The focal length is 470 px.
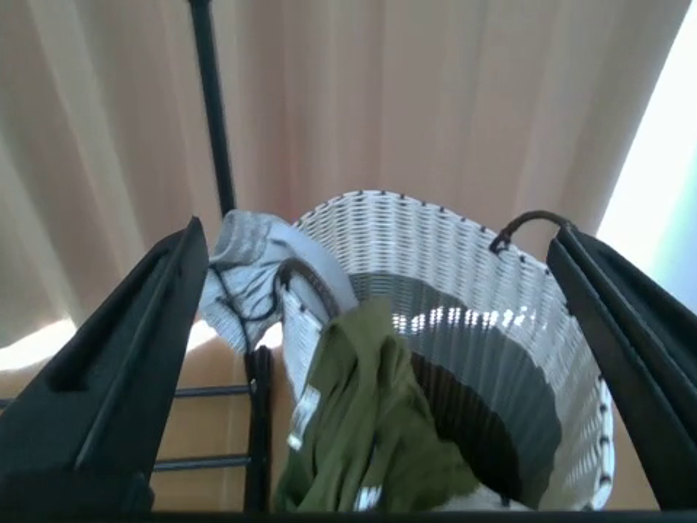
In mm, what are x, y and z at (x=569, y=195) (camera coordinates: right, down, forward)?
(463, -138, 981)

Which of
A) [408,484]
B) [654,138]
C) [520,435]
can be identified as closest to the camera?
[408,484]

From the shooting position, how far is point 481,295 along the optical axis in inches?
26.38

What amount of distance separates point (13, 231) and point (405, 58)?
783mm

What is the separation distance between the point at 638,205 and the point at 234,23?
784mm

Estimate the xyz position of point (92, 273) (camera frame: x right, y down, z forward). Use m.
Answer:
(-0.527, 0.026, 0.955)

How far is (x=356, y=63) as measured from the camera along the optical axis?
2.639ft

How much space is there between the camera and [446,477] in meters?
0.353

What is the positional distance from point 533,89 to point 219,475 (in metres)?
0.858

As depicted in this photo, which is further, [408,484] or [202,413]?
[202,413]

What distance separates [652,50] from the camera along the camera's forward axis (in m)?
0.784

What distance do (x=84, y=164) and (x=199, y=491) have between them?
0.585 metres

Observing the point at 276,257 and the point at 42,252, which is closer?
the point at 276,257

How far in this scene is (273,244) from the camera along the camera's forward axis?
46.1cm

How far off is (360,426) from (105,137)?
70.2 cm

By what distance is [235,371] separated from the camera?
3.000 ft

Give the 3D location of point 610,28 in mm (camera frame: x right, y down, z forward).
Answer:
(433, -385, 769)

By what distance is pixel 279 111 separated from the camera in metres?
0.824

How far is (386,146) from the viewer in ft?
2.951

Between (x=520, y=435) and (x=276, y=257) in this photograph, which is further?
(x=520, y=435)

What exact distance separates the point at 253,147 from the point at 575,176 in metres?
0.644

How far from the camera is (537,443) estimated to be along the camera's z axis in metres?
0.585

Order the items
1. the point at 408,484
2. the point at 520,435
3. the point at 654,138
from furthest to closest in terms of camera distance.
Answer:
the point at 654,138 > the point at 520,435 > the point at 408,484
